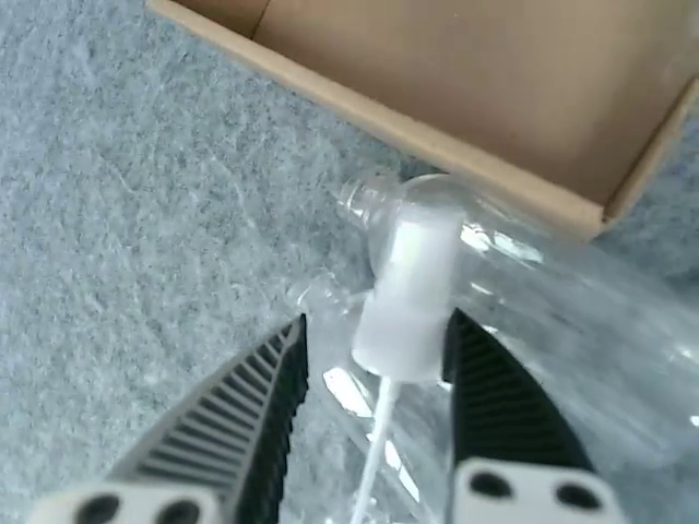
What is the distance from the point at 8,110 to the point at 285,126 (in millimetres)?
177

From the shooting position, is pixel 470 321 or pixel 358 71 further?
pixel 358 71

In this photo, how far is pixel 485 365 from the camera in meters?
0.107

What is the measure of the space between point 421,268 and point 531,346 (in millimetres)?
49

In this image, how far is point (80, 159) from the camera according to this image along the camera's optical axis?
0.787ft

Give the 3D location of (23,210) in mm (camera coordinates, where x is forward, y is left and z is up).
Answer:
(256, 168, 29)

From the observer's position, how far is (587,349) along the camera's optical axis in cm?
14.5

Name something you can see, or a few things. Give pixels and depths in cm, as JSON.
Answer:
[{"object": "box", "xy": [438, 66], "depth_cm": 16.3}]

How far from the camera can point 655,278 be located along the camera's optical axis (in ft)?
0.453

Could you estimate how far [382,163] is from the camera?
0.565ft

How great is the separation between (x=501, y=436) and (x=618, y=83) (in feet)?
0.365

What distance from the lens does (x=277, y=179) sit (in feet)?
0.619

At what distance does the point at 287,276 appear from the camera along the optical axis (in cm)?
18.6

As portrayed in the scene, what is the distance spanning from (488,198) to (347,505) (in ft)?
0.381

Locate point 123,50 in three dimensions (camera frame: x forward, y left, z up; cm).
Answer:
(22.9, 10.4, 9.9)

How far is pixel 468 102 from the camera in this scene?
0.159m

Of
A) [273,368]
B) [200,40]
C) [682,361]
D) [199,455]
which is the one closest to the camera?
[199,455]

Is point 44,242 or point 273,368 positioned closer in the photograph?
point 273,368
